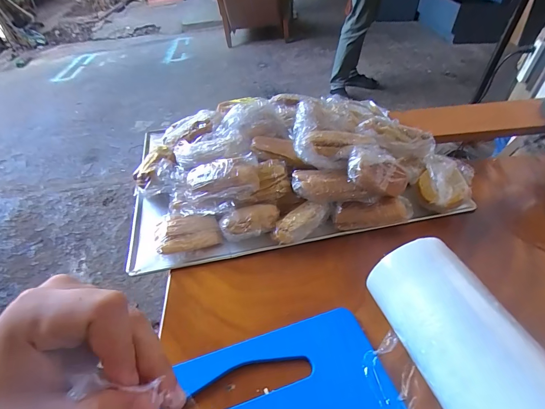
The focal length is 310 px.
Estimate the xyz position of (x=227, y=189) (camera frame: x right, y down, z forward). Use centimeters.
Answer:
(-5.4, -1.7, 36.9)

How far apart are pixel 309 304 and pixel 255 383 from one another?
0.092m

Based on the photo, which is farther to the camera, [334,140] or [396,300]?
[334,140]

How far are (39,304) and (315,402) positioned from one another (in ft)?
0.710

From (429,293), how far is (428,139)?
0.837 feet

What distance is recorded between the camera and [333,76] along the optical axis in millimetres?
2131

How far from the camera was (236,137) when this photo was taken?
395mm

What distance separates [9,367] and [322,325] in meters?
0.235

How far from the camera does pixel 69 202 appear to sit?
148.1 centimetres

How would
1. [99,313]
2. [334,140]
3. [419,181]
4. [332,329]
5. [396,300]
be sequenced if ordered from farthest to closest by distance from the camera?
[419,181] > [334,140] > [332,329] > [396,300] > [99,313]

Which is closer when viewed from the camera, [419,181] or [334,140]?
[334,140]

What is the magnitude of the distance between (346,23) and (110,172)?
1.709 meters

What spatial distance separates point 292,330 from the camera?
0.299m

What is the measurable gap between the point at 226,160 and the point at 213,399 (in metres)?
0.246

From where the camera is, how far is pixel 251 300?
12.90 inches

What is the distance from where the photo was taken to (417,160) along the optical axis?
1.446 feet

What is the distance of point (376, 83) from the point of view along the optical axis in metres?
2.428

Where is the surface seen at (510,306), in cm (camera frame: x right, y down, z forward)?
(24.2, 10.4, 31.4)

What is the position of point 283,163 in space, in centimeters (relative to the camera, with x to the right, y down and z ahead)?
(1.3, -5.1, 39.4)

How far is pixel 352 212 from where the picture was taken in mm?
386

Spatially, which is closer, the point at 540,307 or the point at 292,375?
the point at 292,375

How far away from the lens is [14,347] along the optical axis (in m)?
0.147

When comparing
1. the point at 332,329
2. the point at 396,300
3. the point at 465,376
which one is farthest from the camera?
the point at 332,329
